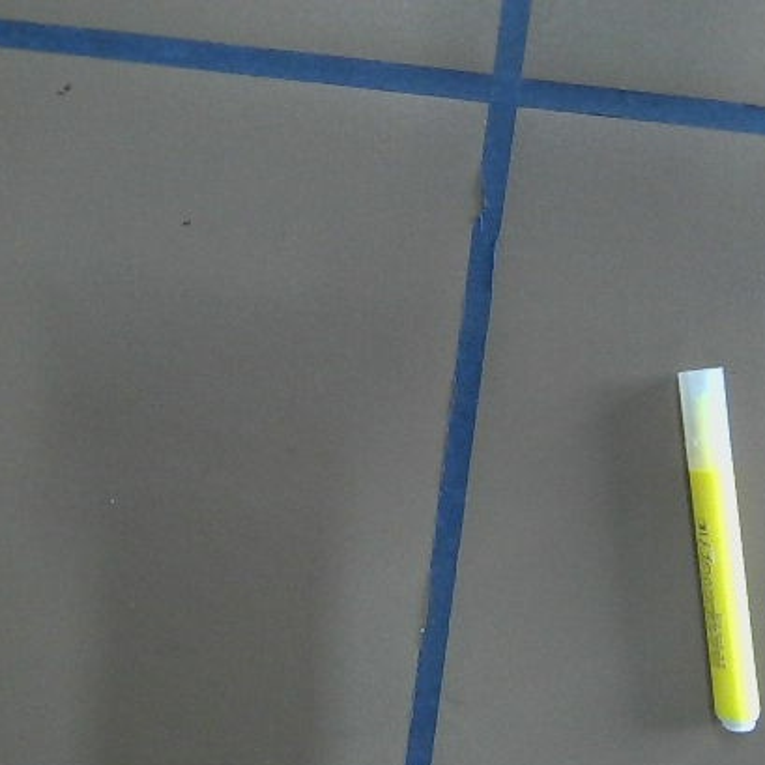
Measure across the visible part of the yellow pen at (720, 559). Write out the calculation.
Real size ≈ 13.4 cm
Edge pixels: (700, 371), (739, 732)
Size in the image = √((739 - 700)² + (732 - 371)²) = 363 px
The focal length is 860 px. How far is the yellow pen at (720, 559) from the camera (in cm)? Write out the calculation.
Distance from the camera = focal length · real size / size in the image = 860 · 13.4 / 363 = 31.7 cm
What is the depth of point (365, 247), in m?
0.317
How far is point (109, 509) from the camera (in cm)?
32.5
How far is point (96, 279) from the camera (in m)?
0.319
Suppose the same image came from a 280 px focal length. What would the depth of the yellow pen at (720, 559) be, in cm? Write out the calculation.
Distance from the camera = focal length · real size / size in the image = 280 · 13.4 / 363 = 10.3 cm
